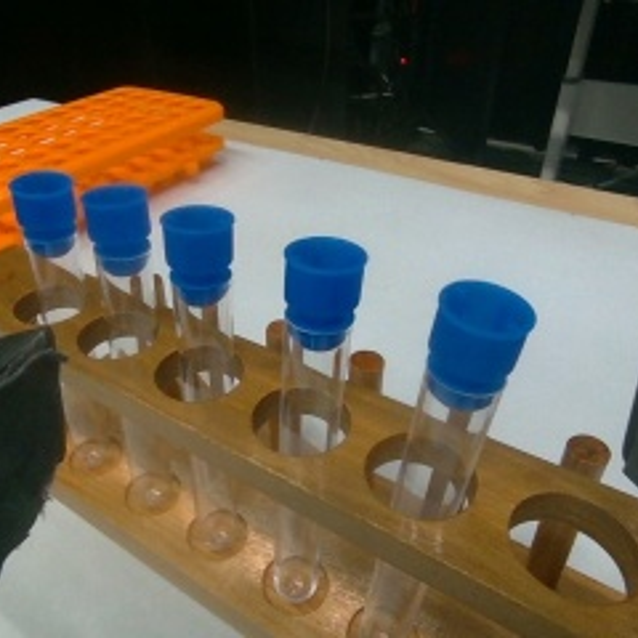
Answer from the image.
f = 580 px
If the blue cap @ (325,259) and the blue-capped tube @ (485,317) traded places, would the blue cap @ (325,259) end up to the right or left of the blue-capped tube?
right
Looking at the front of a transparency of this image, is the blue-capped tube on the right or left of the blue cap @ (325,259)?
right
